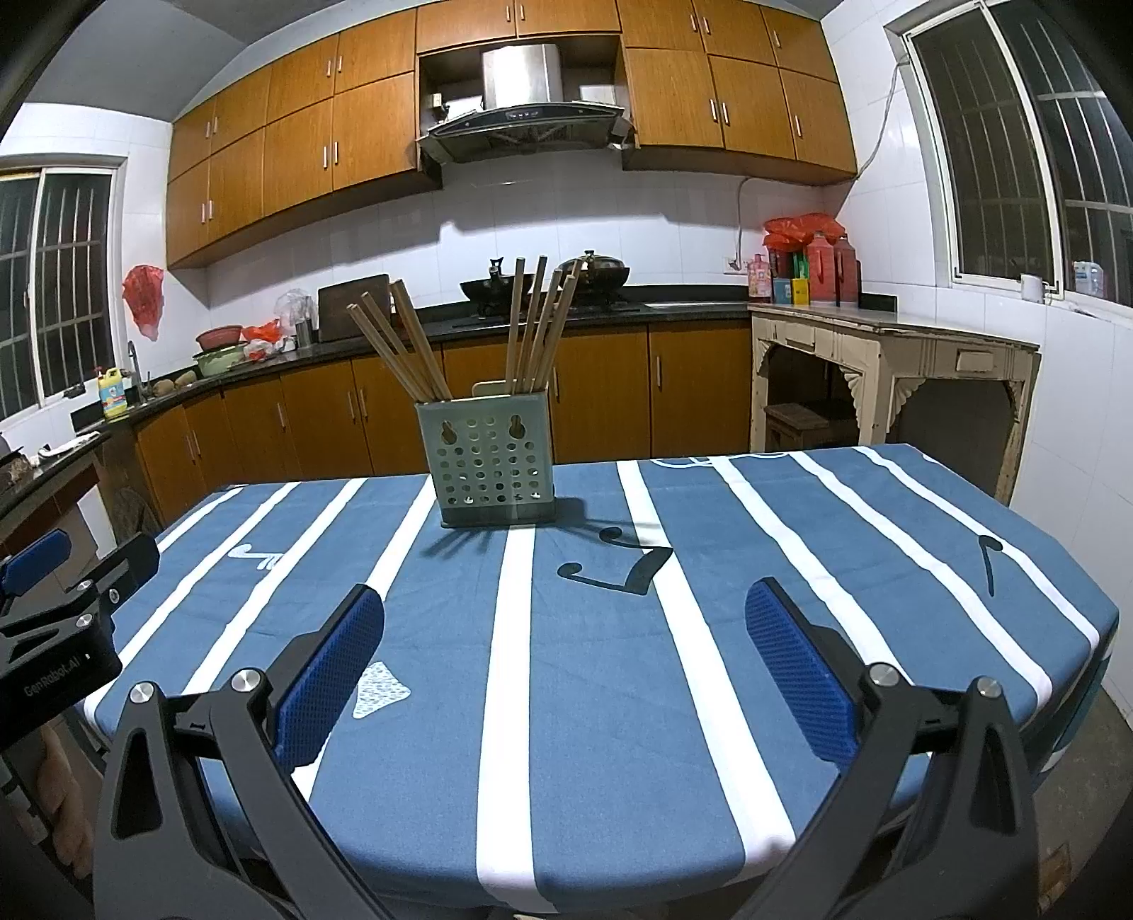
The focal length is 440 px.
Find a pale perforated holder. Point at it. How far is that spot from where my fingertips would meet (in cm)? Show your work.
Where the fingertips would meet: at (569, 580), depth: about 12.9 cm
Pale perforated holder: at (489, 442), depth: about 42.7 cm
Ahead = object depth - fingertip depth = 42.7 - 12.9 = 29.8 cm
Right of the fingertips: about -7.6 cm
Down from the fingertips: about -5.3 cm
Total distance = sqrt(ahead^2 + right^2 + down^2) = sqrt(29.8^2 + (-7.6)^2 + (-5.3)^2) = 31.2 cm
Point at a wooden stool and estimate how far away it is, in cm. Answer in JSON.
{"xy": [828, 423], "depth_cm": 119.2}
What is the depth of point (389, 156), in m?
1.40
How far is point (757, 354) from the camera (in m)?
1.45
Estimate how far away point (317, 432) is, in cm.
162.5
